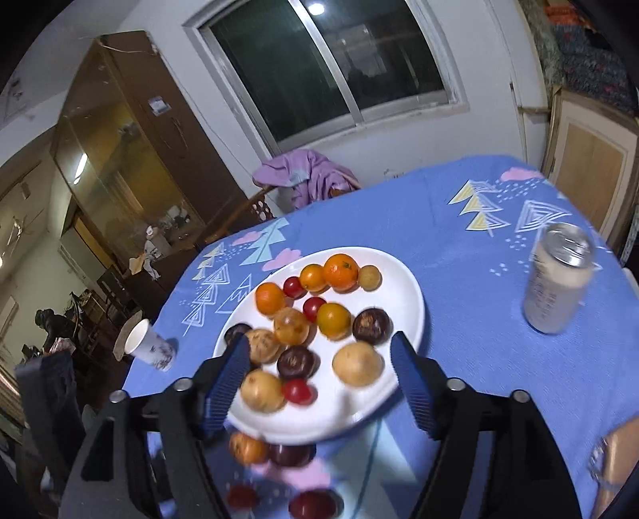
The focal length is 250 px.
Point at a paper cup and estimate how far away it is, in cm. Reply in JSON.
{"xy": [150, 351], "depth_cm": 33.0}
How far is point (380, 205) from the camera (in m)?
0.42
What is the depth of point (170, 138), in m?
0.93
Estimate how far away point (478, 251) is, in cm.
26.3
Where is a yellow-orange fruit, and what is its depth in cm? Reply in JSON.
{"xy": [334, 319], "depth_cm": 24.4}
